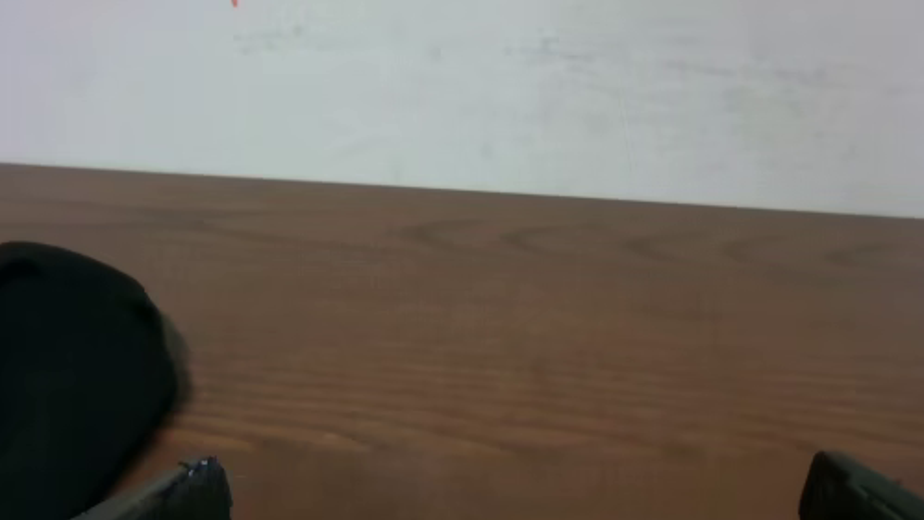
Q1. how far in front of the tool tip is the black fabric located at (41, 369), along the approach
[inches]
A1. 6.4 in

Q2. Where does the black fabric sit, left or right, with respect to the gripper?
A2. left

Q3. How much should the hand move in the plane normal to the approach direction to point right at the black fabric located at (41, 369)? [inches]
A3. left 8.7 in / down 3.7 in

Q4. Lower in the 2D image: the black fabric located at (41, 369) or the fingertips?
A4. the fingertips

